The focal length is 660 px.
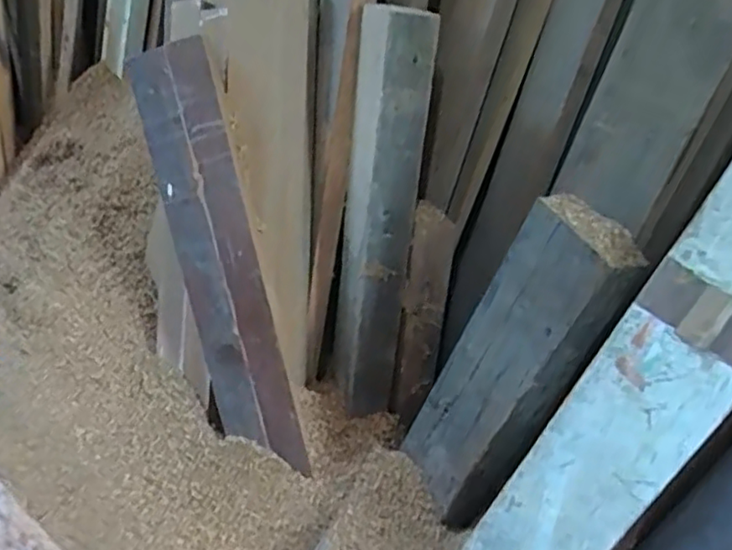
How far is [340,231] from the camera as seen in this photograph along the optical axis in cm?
103.0

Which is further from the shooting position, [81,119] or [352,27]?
[81,119]

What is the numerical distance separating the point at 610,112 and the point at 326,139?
15.51 inches

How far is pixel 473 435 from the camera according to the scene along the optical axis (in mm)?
864

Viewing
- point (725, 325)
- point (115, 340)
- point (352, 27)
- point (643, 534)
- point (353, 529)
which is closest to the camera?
point (725, 325)

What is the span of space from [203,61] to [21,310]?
626mm

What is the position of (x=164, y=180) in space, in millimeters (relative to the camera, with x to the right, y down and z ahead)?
(-306, -143, 1007)

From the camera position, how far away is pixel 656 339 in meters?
0.65

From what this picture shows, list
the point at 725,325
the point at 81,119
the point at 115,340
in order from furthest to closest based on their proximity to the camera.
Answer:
the point at 81,119 → the point at 115,340 → the point at 725,325

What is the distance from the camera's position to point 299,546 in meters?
1.00

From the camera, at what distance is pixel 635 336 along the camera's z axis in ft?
2.15

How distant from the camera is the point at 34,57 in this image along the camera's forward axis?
1.44m

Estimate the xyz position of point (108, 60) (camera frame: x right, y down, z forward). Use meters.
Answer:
(-0.520, -0.432, 1.337)

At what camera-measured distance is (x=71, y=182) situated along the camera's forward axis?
1.32 meters

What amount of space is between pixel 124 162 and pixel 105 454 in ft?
1.73

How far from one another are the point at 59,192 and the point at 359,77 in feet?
2.50

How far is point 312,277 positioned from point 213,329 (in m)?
0.17

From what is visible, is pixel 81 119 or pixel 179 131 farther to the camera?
pixel 81 119

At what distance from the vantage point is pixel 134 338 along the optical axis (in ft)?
3.86

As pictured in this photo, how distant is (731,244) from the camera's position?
0.60m

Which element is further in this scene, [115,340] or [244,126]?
[115,340]

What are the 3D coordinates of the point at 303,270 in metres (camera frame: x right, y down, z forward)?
(-0.099, -0.007, 1.040)

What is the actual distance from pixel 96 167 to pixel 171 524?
0.69 meters
